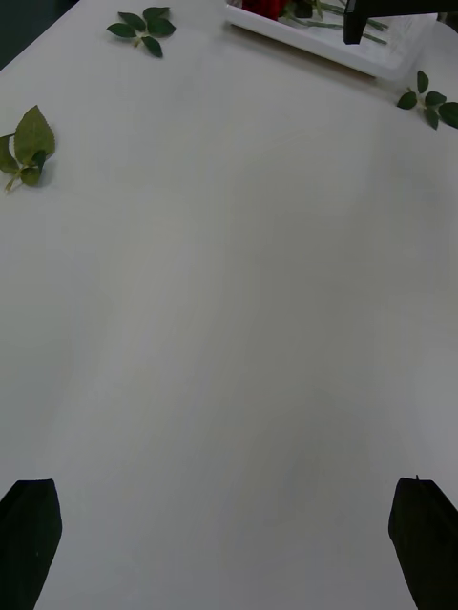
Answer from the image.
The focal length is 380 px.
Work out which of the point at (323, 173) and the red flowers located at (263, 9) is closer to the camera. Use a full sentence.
Between the point at (323, 173) and the red flowers located at (263, 9), the lens is nearest to the point at (323, 173).
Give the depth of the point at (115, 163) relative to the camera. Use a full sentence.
Relative to the camera, the point at (115, 163) sits at a depth of 46.0 cm.
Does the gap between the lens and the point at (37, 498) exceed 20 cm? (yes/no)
no
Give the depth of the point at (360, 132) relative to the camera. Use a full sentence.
The z-distance from the camera to the point at (360, 132) is 60.2 cm.
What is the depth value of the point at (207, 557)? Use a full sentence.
The estimated depth of the point at (207, 557) from the camera is 29.3 cm.
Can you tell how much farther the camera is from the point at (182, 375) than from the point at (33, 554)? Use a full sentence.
Relative to the camera, the point at (182, 375) is deeper than the point at (33, 554) by 27.1 cm.
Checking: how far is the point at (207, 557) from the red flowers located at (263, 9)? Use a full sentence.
The actual distance between the point at (207, 557) and the red flowers located at (263, 9) is close to 82.5 cm.
